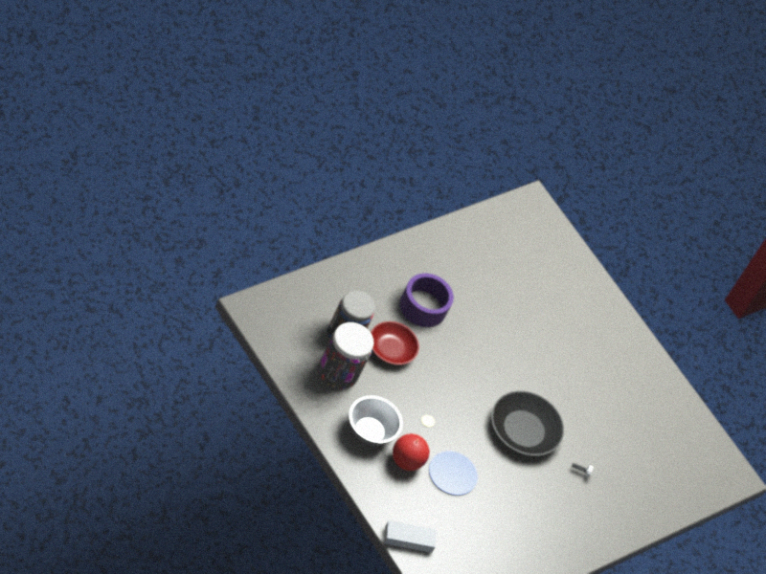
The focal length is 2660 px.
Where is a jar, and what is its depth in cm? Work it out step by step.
Location: (346, 356)
Opposite edges: (330, 386), (361, 325)
Size in pixels = sqrt((361 - 330)^2 + (386 - 325)^2) = 68 px
Actual size ≈ 13.1 cm
Distance = focal length * actual size / size in pixels = 2660 * 13.1 / 68 = 512.4 cm
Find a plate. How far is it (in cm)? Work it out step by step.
Location: (528, 423)
Opposite edges: (501, 396), (554, 449)
Size in pixels = sqrt((554 - 501)^2 + (449 - 396)^2) = 75 px
Actual size ≈ 14.1 cm
Distance = focal length * actual size / size in pixels = 2660 * 14.1 / 75 = 500.1 cm
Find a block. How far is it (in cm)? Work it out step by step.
Location: (410, 536)
Opposite edges: (385, 531), (435, 541)
Size in pixels = sqrt((435 - 385)^2 + (541 - 531)^2) = 51 px
Actual size ≈ 9.3 cm
Distance = focal length * actual size / size in pixels = 2660 * 9.3 / 51 = 485.1 cm
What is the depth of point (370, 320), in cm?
496.0
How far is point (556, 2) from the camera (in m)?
6.90
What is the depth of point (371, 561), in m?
5.74
